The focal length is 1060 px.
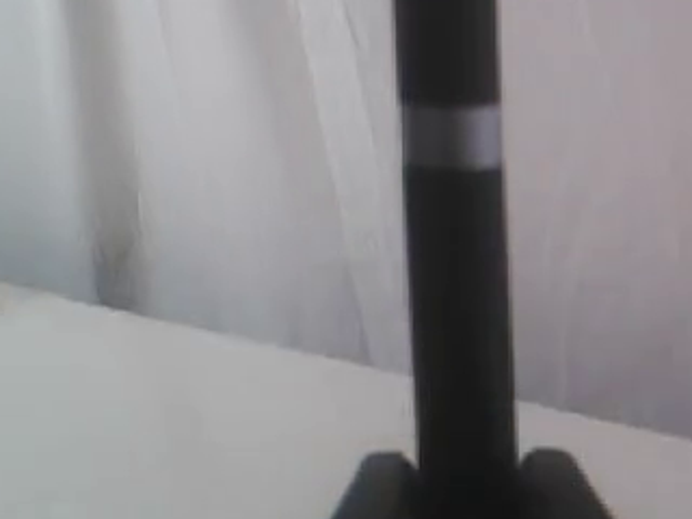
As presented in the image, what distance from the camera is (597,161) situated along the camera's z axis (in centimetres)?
71.0

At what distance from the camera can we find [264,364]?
0.88m

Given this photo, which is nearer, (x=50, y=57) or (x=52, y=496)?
(x=52, y=496)

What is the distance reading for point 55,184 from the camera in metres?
1.33

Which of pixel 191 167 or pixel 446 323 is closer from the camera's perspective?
pixel 446 323

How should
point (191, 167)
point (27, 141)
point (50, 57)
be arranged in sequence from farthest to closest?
point (27, 141) → point (50, 57) → point (191, 167)

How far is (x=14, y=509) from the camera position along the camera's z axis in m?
0.71

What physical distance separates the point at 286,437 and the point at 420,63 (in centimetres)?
65.6

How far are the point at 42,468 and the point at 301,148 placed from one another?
34.6 cm

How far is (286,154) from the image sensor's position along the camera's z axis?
0.97 meters

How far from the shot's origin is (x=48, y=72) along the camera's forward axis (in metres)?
1.25

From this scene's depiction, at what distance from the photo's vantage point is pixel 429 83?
0.10 m

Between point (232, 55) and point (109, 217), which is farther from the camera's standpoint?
point (109, 217)

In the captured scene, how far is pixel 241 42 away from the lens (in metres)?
0.96

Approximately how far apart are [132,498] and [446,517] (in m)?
0.62

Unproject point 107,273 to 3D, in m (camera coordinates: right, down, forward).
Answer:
(-0.282, 0.016, 1.303)

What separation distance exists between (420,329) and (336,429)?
63.9cm

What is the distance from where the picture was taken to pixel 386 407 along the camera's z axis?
0.75m

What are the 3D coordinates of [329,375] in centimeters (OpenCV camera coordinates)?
(-1.2, 8.9, 82.8)

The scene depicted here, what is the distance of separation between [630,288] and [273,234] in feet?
1.32

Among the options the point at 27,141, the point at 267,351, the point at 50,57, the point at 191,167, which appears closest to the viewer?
the point at 267,351

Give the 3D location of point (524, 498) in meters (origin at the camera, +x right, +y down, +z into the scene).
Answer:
(0.017, 0.023, 0.102)

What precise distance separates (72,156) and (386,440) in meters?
0.71
